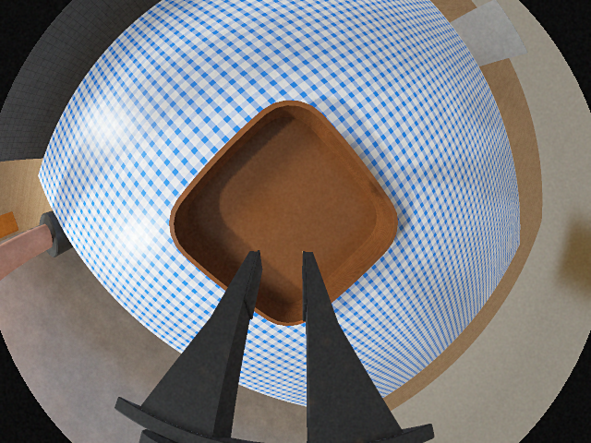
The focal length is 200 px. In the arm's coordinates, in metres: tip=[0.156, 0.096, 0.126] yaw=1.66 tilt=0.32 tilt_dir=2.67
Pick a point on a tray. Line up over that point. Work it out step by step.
Tray: at (284, 209)
Going straight down, the gripper lands at: (272, 217)
Offset right in the image ≈ 0.015 m
Offset up in the image ≈ 0.009 m
Image right, in the arm's axes = (cos(yaw), sin(yaw)) = (cos(1.66), sin(1.66)) = (-0.089, 0.996)
Image up, in the arm's axes = (-sin(yaw), cos(yaw)) = (-0.996, -0.089)
Move = offset right · image right + offset up · image up = 0.015 · (-0.089, 0.996) + 0.009 · (-0.996, -0.089) = (-0.010, 0.014) m
Goal = tip + move = (0.156, 0.096) + (-0.010, 0.014) = (0.146, 0.110) m
Length of the move = √((-0.010)² + 0.014²) = 0.017 m
Already lined up (within 0.02 m)? 0.017 < 0.02, so yes
